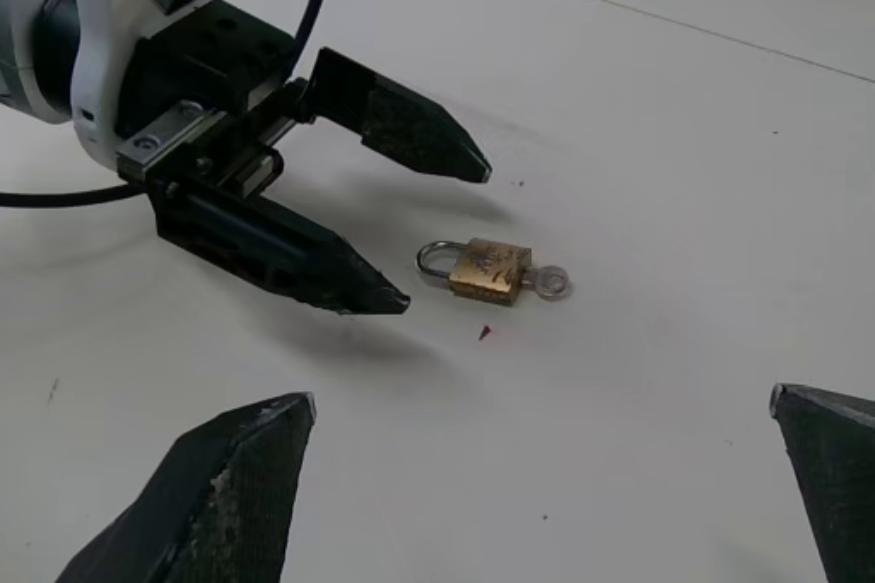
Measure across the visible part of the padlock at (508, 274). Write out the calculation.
Real span ~ 5.7 cm
Opposite edges: (417, 260), (569, 284)
Span in the image = sqrt((569 - 417)**2 + (284 - 260)**2) = 154 px
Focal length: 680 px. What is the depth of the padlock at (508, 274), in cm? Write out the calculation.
Depth = focal length * real span / span in the image = 680 * 5.7 / 154 = 25.2 cm
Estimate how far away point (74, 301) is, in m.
0.250
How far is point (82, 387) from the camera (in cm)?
22.6
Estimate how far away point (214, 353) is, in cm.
23.0
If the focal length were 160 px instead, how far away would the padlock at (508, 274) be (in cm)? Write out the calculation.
Depth = focal length * real span / span in the image = 160 * 5.7 / 154 = 5.9 cm
